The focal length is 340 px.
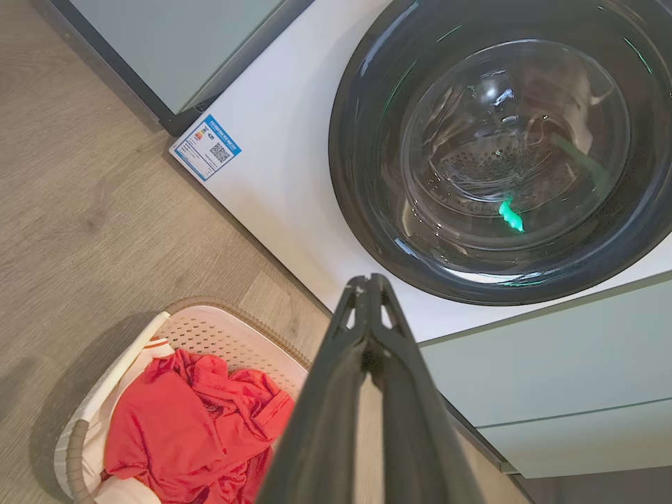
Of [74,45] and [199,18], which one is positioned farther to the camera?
[74,45]

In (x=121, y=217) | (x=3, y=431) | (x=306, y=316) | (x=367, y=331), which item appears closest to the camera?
(x=367, y=331)

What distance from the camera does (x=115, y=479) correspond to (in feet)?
1.232

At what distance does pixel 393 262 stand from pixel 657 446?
1002 mm

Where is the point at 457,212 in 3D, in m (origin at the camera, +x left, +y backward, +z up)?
(-0.192, -0.522, 0.062)

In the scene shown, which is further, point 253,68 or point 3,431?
point 253,68

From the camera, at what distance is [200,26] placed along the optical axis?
461mm

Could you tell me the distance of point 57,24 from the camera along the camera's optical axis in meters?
0.567

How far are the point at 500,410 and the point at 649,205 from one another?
2.304 feet

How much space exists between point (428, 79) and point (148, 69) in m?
0.413

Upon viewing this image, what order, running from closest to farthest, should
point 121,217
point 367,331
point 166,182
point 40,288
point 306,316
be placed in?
point 367,331 < point 40,288 < point 121,217 < point 166,182 < point 306,316

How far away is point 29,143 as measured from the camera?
1.589 feet

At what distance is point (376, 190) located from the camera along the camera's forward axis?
50.1cm

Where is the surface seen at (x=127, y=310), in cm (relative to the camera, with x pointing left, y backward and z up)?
(28.1, -49.5, -7.9)

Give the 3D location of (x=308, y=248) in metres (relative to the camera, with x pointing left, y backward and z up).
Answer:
(0.050, -0.648, 0.006)

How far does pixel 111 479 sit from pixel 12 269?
26.0 cm

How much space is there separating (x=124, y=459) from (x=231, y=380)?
0.135 m

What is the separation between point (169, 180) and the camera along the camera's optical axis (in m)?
0.618

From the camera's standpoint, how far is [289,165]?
0.542 metres

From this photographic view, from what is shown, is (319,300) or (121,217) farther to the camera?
(319,300)

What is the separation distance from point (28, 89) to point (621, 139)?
806 millimetres

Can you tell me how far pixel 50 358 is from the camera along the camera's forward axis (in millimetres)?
417

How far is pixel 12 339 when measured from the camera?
39.9 cm
